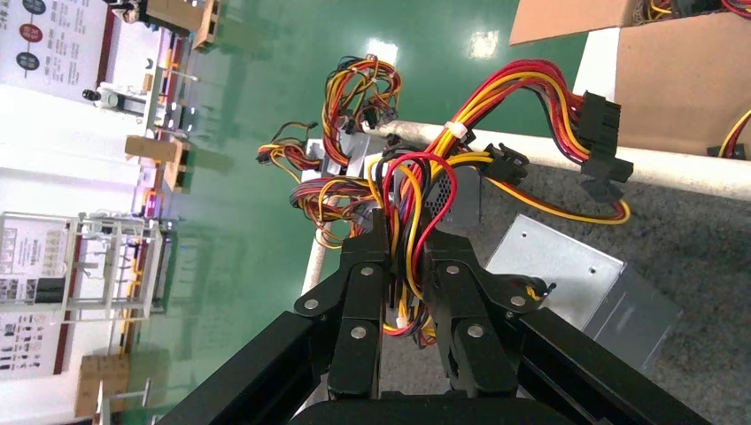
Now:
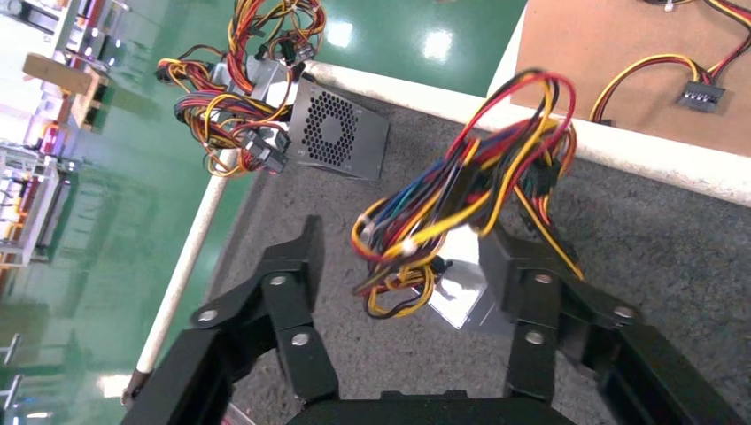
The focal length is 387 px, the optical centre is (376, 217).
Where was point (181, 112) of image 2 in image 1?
[295, 200]
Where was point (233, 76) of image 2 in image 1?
[329, 153]
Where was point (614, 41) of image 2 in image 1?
[733, 66]
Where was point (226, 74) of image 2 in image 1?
[320, 150]
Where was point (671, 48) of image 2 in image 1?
out of view
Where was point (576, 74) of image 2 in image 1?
[689, 104]
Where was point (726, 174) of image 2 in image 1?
out of view
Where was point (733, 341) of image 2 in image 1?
out of view
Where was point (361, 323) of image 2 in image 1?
hidden
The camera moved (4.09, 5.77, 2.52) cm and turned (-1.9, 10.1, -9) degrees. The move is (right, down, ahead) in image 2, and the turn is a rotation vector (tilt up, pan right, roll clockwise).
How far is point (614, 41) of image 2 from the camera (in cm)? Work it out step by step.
In image 1: (733, 66)
Lens distortion: small
Without the rotation = (733, 66) rotated by (1.9, -10.1, 9) degrees = (643, 118)
Shift in y = 118 - 41 = 77 px
Pixels from centre = 118 - 217 = -99 px
Depth = (focal length * move down - pixels from centre * move ahead) / shift = (387 * 5.77 - (-99) * 2.52) / 77 = (2232.99 - (-249.48)) / 77 = 2482.47 / 77 = 32.2 cm
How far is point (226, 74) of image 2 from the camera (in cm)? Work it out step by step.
In image 1: (320, 150)
Lens distortion: small
Without the rotation = (320, 150) rotated by (1.9, -10.1, 9) degrees = (260, 120)
Shift in y = 120 - 74 = 46 px
Pixels from centre = 120 - 217 = -97 px
Depth = (focal length * move down - pixels from centre * move ahead) / shift = (387 * 5.77 - (-97) * 2.52) / 46 = (2232.99 - (-244.44)) / 46 = 2477.43 / 46 = 53.9 cm
